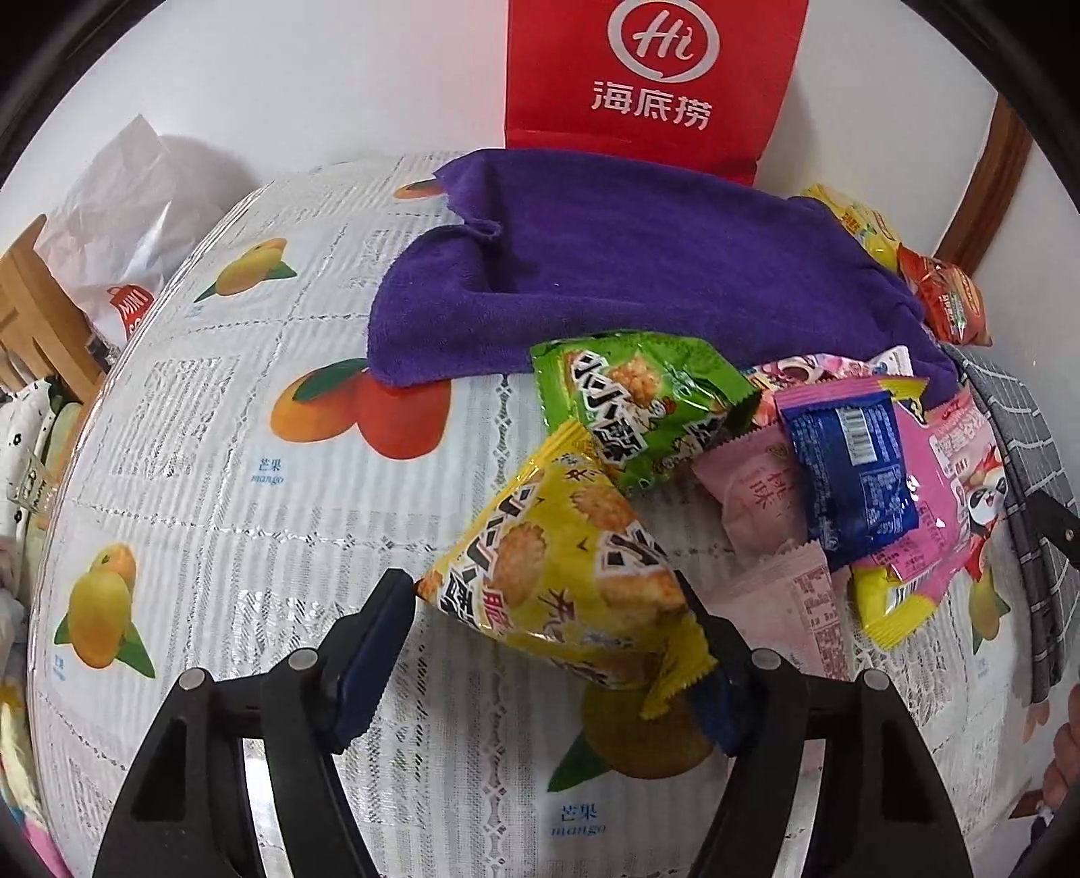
Given that the blue packet at [842, 428] won't move, must the green packet at [654, 398] go left or right to reach it? Format: JSON

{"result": "right"}

Hey, quick question: would the green packet at [654, 398] be narrow enough for the gripper if the fingers open to 3 centimetres? Format: JSON

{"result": false}

The blue packet at [842, 428] stays put; if you carried the purple towel at [568, 245] there, would you move it right or left across the image? Format: JSON

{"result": "right"}

Against the yellow rice-cracker packet at [557, 571], is the purple towel at [568, 245] nearer to or farther from the camera? Reply closer or farther. Format: JSON

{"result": "farther"}

Vertically in the frame, which direction is the blue packet at [842, 428] from the purple towel at [568, 245]: down or up? Format: JSON

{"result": "down"}

Thinking about the blue packet at [842, 428], would the yellow rice-cracker packet at [557, 571] need to go farther away from the camera or closer to the camera to end up in the same spot? Format: JSON

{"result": "farther"}

When the blue packet at [842, 428] is moved to the yellow rice-cracker packet at [557, 571], does it go right or left in the photo? Format: JSON

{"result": "left"}

The purple towel at [568, 245] stays where it is. Does the green packet at [654, 398] need to move up or down in the image to get there? Format: JSON

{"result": "up"}

